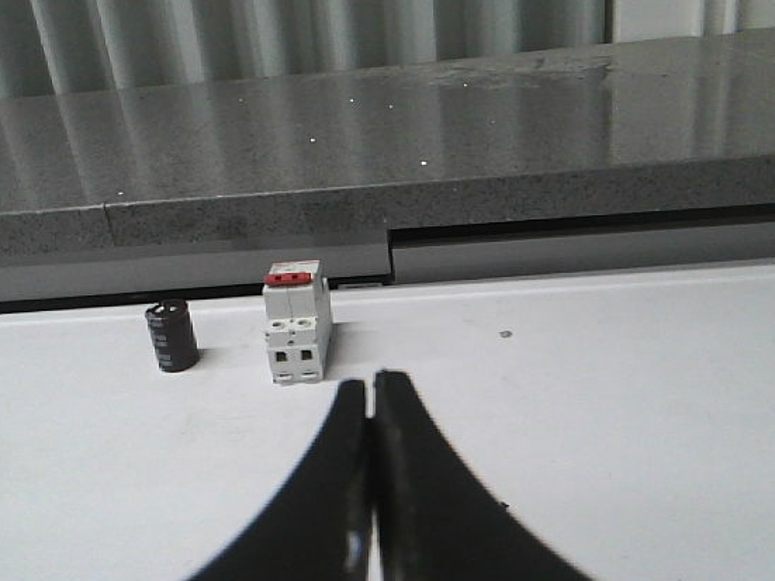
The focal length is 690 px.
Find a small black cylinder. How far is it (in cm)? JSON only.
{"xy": [170, 329], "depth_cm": 49.4}
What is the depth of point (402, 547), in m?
0.069
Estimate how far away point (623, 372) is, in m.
0.452
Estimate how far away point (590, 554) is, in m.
0.324
